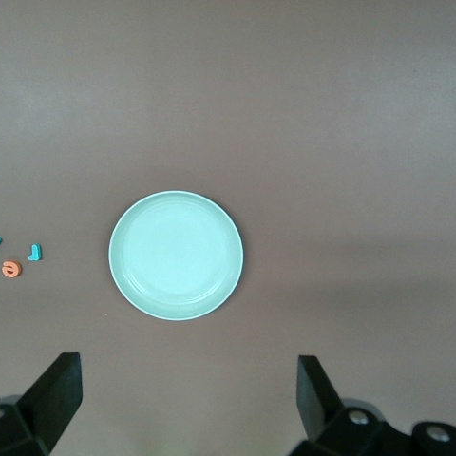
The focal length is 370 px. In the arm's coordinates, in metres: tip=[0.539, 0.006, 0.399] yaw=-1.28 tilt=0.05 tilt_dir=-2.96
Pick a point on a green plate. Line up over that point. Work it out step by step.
Green plate: pixel (175, 246)
Where the gripper would land: (208, 225)
Error right in the image ≈ -0.052 m
Error up in the image ≈ -0.034 m
Image right, in the arm's axes = (cos(yaw), sin(yaw)) = (cos(-1.28), sin(-1.28)) = (0.287, -0.958)
Image up, in the arm's axes = (-sin(yaw), cos(yaw)) = (0.958, 0.287)
Move = error right × image right + error up × image up = -0.052 × (0.287, -0.958) + (-0.034) × (0.958, 0.287) = (-0.047, 0.040) m
Goal = tip + move = (0.539, 0.006) + (-0.047, 0.040) = (0.492, 0.046) m
Length of the move = √((-0.047)² + 0.040²) = 0.062 m
Lined up to begin with (within 0.02 m)? 0.062 ≥ 0.02, so no
